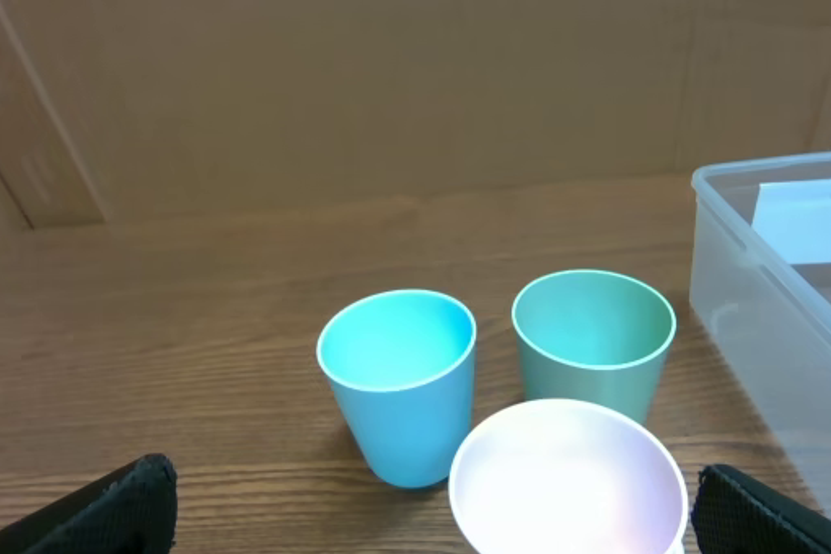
### Can the hand, opened 1.3 inches, get around the blue cup seen at (396, 341)? Answer yes or no.
No.

### For the green cup seen at (595, 323) and the pink cup seen at (566, 481), whose distance to the camera is larger? Tell me briefly.
The green cup, I'd say.

### Camera distance of the blue cup seen at (396, 341)? Answer in a sentence.
Its depth is about 11.4 inches.

### I'd like the real length of the blue cup seen at (396, 341), please. Tell me briefly.
Around 4.0 inches long.

### Tell me how far it is between the blue cup seen at (396, 341) and the green cup seen at (595, 323). Tell me briefly.
~4.3 inches

